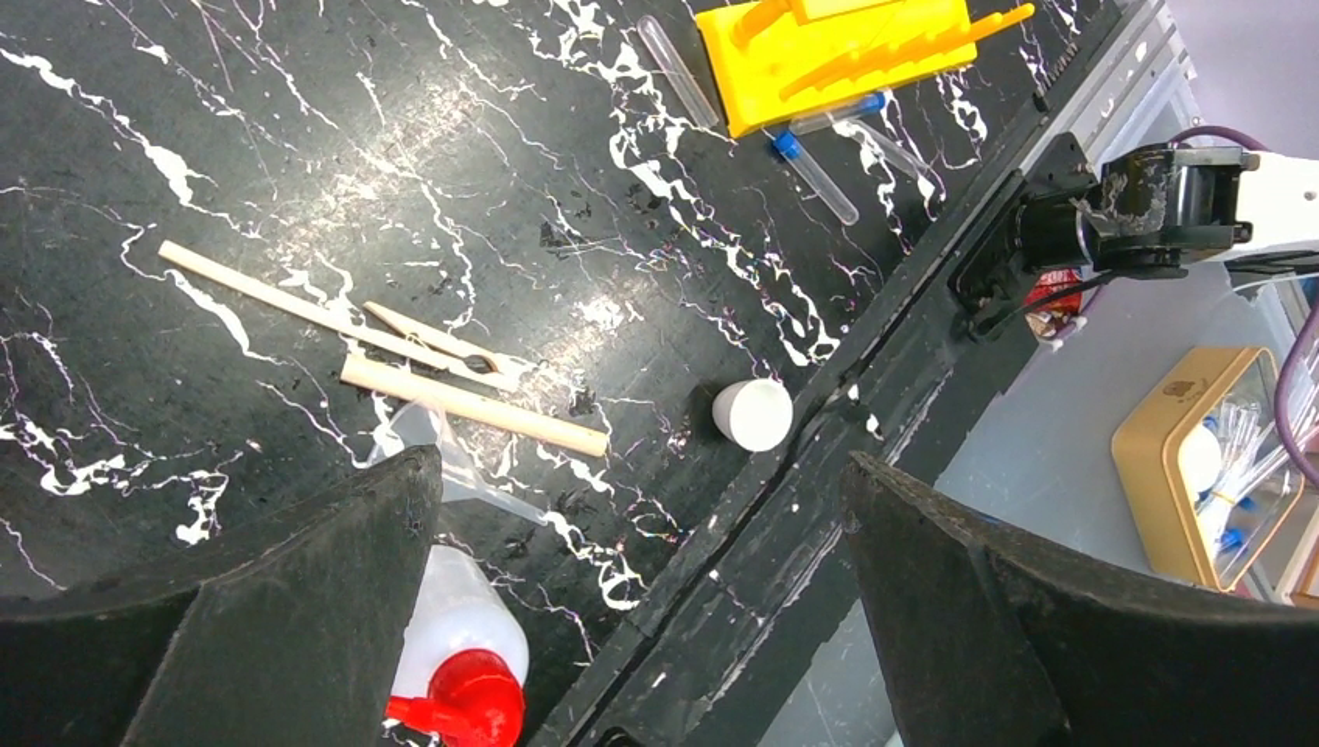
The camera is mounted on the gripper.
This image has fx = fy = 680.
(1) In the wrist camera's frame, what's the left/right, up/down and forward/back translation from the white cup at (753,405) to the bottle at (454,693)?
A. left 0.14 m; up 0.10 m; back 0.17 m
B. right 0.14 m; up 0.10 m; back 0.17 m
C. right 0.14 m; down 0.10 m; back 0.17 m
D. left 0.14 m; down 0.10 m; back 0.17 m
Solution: D
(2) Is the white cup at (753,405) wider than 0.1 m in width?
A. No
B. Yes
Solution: A
